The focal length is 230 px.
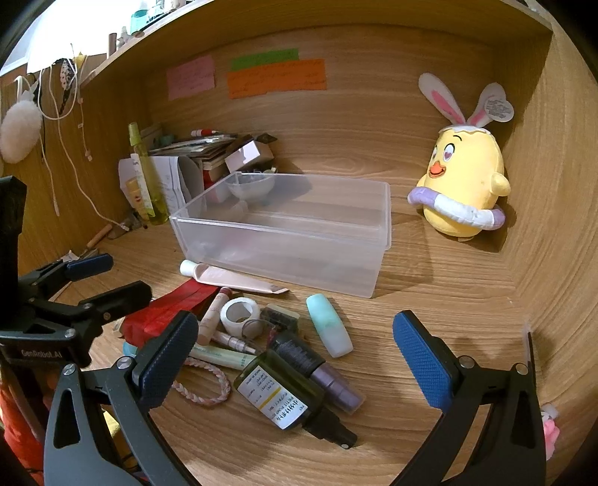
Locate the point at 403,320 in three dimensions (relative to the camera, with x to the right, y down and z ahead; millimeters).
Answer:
(51, 34, 97)

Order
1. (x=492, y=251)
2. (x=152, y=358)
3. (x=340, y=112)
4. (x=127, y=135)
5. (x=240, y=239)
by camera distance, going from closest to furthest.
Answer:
(x=152, y=358) < (x=240, y=239) < (x=492, y=251) < (x=340, y=112) < (x=127, y=135)

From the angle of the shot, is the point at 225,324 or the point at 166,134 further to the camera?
the point at 166,134

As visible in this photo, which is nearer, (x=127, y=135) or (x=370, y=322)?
(x=370, y=322)

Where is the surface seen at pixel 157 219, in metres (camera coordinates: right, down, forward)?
(-0.286, -0.060, 0.417)

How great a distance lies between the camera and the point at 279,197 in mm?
382

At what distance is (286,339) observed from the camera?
0.178 metres

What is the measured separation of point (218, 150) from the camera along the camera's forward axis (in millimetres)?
398

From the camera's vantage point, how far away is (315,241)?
0.696 feet

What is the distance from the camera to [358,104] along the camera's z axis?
35.2 cm

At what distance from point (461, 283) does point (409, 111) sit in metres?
0.307

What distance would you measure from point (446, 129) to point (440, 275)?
0.221 m

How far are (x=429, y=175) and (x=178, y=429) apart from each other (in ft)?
1.445

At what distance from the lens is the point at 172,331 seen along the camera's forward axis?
0.272 feet

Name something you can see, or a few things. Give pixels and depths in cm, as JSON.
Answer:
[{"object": "purple bottle", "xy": [318, 370], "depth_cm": 15.7}, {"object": "red box", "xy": [172, 307], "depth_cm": 20.3}, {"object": "dark green bottle", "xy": [280, 396], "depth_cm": 12.2}, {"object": "white tape roll", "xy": [239, 312], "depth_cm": 21.5}, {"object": "pink tube", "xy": [232, 279], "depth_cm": 26.1}, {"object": "yellow chick plush", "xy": [464, 183], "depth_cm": 23.9}]

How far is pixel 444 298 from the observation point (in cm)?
22.3

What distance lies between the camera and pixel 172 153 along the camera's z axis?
0.363 meters

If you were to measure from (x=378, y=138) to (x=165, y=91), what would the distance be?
0.527 metres
